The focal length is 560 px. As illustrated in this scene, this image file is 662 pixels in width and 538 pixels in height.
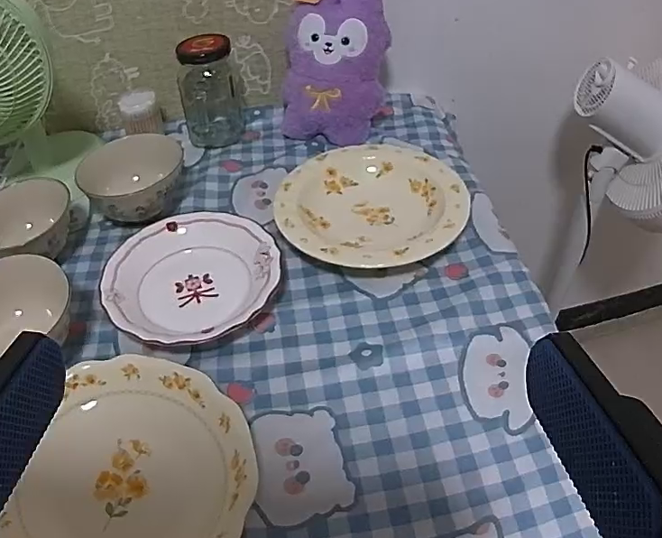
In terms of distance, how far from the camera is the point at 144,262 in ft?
1.794

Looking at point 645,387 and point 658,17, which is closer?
point 658,17

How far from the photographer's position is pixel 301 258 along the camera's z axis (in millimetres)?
568

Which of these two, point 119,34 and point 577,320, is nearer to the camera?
point 119,34

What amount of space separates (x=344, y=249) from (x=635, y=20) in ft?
2.225

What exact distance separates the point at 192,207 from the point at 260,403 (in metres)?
0.279

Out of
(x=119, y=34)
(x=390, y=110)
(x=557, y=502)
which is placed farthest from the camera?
(x=390, y=110)

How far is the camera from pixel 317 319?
50.7 centimetres

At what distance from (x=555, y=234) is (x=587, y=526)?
836 mm

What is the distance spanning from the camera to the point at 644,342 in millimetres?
1302

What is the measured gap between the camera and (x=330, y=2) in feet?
2.123

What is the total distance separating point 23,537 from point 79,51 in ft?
2.073

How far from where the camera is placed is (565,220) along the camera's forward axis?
3.511 ft

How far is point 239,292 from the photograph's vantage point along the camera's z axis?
527mm

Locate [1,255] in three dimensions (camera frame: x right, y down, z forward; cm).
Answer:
(-32.9, -0.3, 48.9)

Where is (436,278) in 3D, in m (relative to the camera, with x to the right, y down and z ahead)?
(0.102, 0.011, 0.537)

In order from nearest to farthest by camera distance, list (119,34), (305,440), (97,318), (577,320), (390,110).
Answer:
(305,440), (97,318), (119,34), (390,110), (577,320)

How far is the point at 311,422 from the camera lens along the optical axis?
431mm

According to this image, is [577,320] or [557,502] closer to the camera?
[557,502]

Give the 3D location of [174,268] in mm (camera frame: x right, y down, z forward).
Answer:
(-159, 2, 552)

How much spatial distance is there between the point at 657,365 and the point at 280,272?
3.888 feet

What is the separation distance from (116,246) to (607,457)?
58.2cm

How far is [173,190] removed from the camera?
0.591 metres
